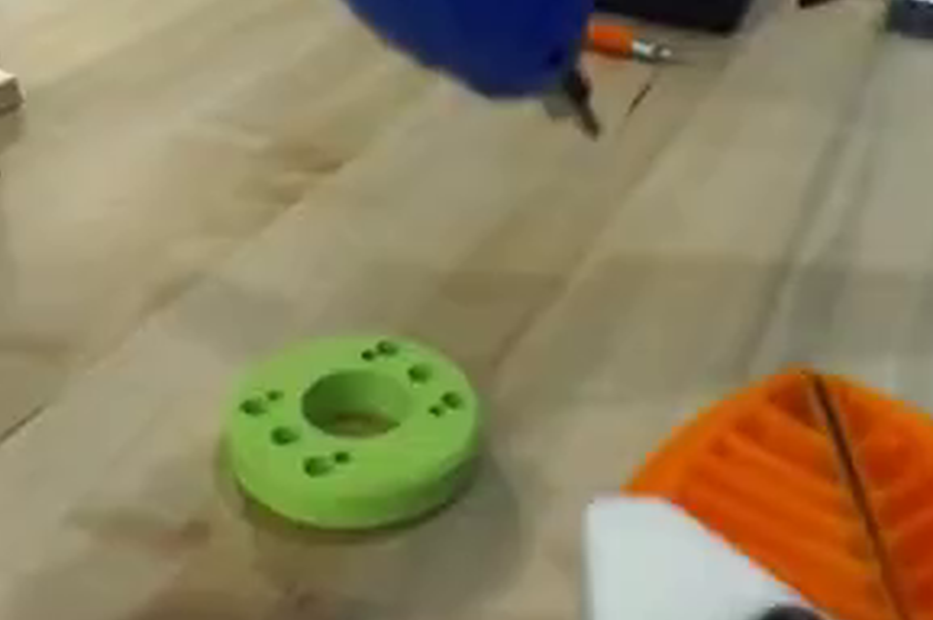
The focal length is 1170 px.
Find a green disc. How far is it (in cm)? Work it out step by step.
Position in the image: (353, 411)
Edge pixels: (227, 432), (479, 432)
Span in the image = 479 - 227 = 252 px
True span ≈ 8.5 cm
Depth = focal length · true span / span in the image = 1170 · 8.5 / 252 = 39.5 cm
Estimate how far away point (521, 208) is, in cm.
57.1
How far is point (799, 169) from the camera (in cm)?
62.6
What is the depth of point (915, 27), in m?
0.800
